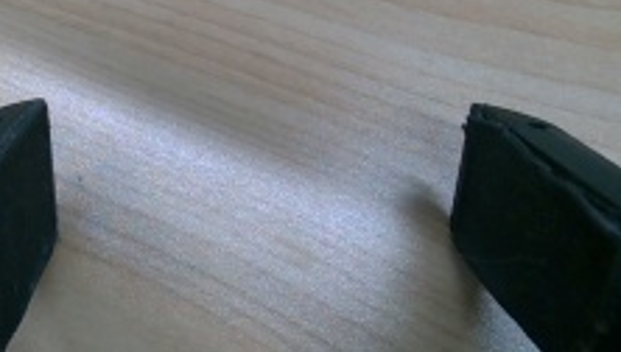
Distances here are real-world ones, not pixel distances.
A straight line from point (127, 336) to point (499, 155) would be 0.062m long.
The scene depth at point (247, 311) is 0.101m.
The camera is separated from point (272, 227) by 0.107m.
The segment joining point (247, 311) and point (569, 79) has a length of 0.079m.
The z-distance from the camera to point (499, 155) is 0.088m.
